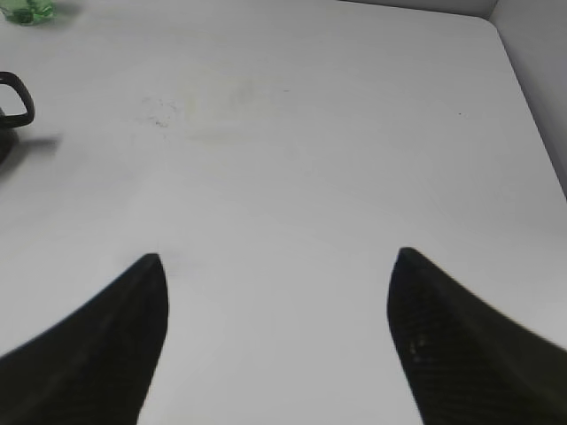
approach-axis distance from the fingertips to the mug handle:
27.9 cm
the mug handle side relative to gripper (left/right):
left
